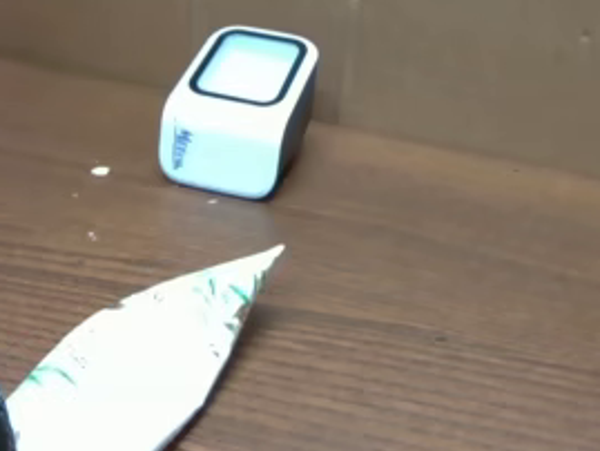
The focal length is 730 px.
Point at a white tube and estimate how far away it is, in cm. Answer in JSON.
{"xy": [112, 394], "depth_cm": 29.3}
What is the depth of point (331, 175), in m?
0.572
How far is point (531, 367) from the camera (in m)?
0.391
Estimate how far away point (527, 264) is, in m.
0.485
